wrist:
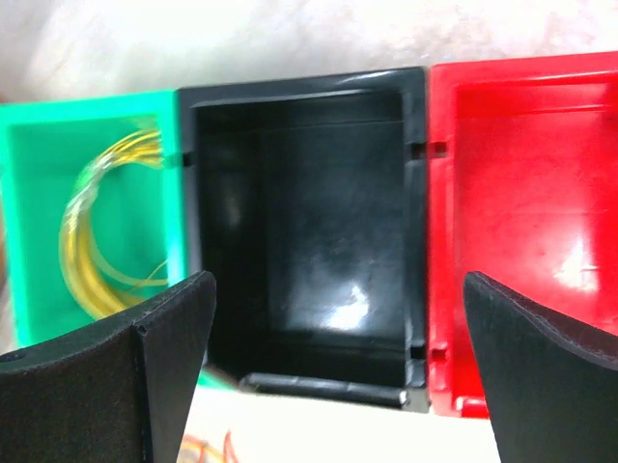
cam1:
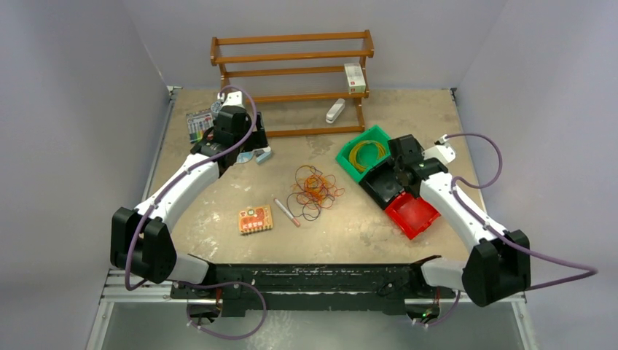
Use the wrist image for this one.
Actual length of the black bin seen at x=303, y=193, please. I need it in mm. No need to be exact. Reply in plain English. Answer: My estimate is 168 millimeters.
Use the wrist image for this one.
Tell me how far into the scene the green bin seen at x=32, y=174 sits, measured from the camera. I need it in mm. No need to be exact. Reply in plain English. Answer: The depth is 244 millimeters.
